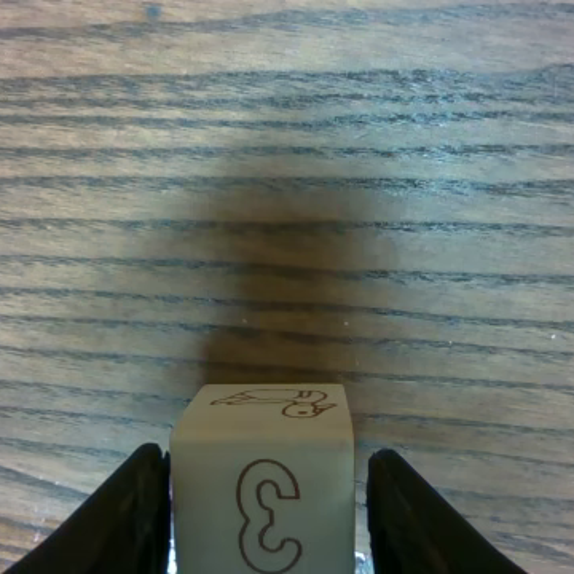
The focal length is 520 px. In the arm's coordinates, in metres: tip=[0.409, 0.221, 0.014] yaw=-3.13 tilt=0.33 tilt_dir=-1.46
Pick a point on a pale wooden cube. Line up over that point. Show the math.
Pale wooden cube: at (262, 487)
Spot straight below the gripper: (279, 474)
Gap right in the image ≈ -0.002 m
Gap up in the image ≈ 0.005 m, ignoring height (the point only appears below the landing spot because of the viewpoint)
Image right, in the arm's axes = (cos(yaw), sin(yaw)) = (cos(-3.13), sin(-3.13)) = (-1.000, -0.012)
Image up, in the arm's axes = (-sin(yaw), cos(yaw)) = (0.012, -1.000)
Move = gap right · image right + gap up · image up = -0.002 · (-1.000, -0.012) + 0.005 · (0.012, -1.000) = (0.002, -0.005) m
New position = tip + move = (0.409, 0.221) + (0.002, -0.005) = (0.411, 0.216) m
Length of the move = √(0.002² + (-0.005)²) = 0.005 m
Already lined up (within 0.02 m)? 0.005 < 0.02, so yes
